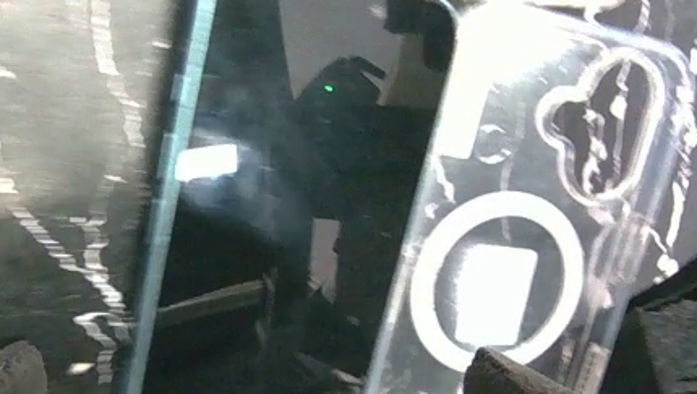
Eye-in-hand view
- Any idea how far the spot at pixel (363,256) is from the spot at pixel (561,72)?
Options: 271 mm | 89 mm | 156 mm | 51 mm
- 89 mm
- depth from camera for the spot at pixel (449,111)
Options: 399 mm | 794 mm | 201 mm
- 201 mm
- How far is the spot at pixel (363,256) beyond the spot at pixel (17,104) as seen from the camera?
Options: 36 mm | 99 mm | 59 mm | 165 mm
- 59 mm
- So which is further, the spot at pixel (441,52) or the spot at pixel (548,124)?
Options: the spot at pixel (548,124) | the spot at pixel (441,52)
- the spot at pixel (548,124)
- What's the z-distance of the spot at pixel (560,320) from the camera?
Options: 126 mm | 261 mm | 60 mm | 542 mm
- 261 mm
